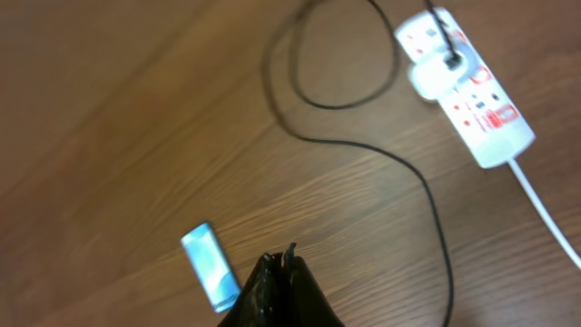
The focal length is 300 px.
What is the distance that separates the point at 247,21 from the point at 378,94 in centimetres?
26.4

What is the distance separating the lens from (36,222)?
2.619ft

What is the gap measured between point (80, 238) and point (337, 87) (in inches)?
28.09

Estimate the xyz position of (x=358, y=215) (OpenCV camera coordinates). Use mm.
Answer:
(105, 80, 439)

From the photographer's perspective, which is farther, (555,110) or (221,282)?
(221,282)

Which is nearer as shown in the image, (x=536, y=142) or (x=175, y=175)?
(x=536, y=142)

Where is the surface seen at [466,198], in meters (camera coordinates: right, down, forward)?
(0.232, 0.047, 0.380)

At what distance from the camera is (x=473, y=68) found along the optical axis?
32.9cm

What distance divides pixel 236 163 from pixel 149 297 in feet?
1.198

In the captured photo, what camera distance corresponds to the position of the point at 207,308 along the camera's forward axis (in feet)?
1.836

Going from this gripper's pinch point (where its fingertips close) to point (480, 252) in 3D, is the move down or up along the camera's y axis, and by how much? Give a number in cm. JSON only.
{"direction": "down", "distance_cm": 8.1}

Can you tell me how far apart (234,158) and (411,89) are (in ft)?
1.007

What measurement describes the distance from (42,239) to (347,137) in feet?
2.841

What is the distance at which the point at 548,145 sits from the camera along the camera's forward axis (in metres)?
0.343

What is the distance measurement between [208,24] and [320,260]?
462 millimetres

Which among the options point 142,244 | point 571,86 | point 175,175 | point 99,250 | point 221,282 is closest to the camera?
point 571,86

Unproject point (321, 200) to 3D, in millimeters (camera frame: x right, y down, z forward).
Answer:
(53, 59, 461)

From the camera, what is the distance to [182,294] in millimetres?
585

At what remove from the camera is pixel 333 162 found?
45.2cm

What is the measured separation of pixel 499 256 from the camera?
1.201 feet

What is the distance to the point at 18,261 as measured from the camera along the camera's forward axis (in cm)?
84.1

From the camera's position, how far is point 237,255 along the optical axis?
0.528 metres

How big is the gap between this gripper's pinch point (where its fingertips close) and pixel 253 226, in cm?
43.0

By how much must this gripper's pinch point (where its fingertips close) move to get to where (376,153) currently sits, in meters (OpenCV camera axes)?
(0.128, -0.047, 0.330)

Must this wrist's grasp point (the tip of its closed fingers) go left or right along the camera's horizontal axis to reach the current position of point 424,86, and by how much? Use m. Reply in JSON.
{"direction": "right", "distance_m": 0.165}

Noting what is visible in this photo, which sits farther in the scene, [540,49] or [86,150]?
[86,150]

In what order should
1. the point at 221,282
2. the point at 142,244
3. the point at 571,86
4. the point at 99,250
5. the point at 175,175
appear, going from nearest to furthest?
the point at 571,86 → the point at 221,282 → the point at 175,175 → the point at 142,244 → the point at 99,250
